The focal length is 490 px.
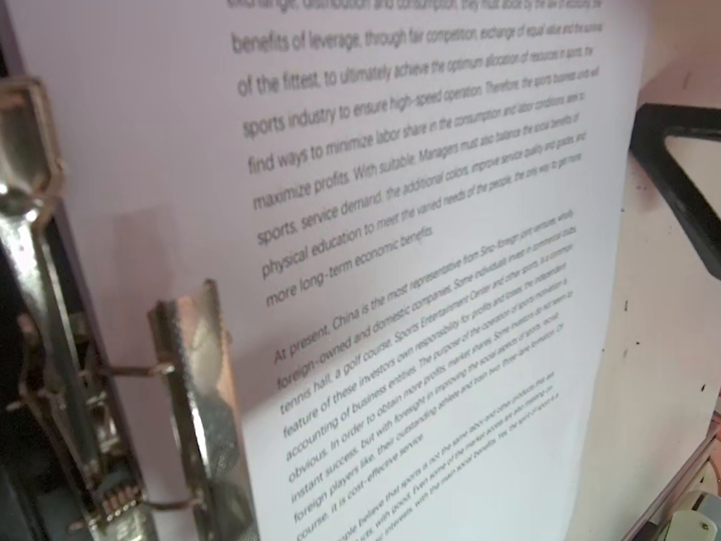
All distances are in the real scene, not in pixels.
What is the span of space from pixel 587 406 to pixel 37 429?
258mm

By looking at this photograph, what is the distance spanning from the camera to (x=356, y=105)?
11.5 cm

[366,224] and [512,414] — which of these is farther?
[512,414]

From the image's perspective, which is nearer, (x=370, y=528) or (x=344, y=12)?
(x=344, y=12)

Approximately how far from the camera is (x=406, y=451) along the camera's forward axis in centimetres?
15.8

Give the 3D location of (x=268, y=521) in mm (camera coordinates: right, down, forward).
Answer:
(-24, 62, 121)

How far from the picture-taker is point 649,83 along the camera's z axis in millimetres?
229

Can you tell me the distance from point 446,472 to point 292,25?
0.478ft

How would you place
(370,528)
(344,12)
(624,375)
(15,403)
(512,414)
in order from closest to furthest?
1. (15,403)
2. (344,12)
3. (370,528)
4. (512,414)
5. (624,375)

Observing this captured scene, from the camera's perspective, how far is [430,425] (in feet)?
0.539

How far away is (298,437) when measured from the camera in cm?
12.3

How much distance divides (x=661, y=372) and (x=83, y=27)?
1.280 ft

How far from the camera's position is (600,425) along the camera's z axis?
11.42 inches

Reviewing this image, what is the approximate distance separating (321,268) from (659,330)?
11.51 inches

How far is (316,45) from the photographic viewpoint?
10.4cm

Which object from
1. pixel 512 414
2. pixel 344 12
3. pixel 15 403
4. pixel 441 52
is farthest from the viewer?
pixel 512 414

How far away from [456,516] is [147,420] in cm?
14.3

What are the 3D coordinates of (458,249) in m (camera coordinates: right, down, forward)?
(0.029, -0.005, 0.155)

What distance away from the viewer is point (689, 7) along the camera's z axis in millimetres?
241

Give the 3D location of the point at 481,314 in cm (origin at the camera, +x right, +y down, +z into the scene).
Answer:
(4.1, 1.5, 17.2)

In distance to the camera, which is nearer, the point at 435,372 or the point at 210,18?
the point at 210,18

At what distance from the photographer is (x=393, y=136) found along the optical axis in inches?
4.91
